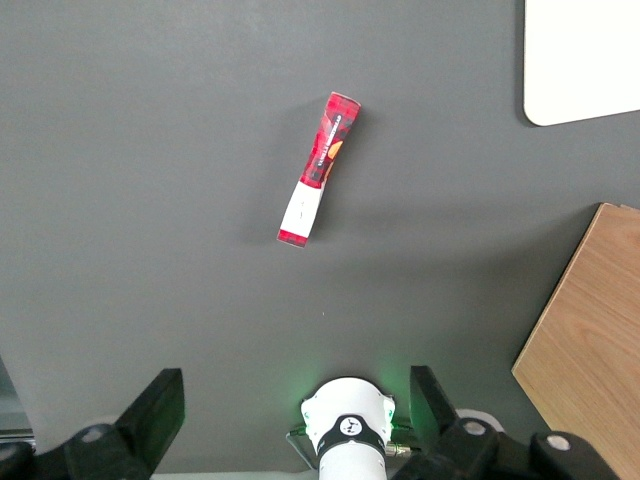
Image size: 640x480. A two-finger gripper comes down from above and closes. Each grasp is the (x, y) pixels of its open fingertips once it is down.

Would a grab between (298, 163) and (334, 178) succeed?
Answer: Yes

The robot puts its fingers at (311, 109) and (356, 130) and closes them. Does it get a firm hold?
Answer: No

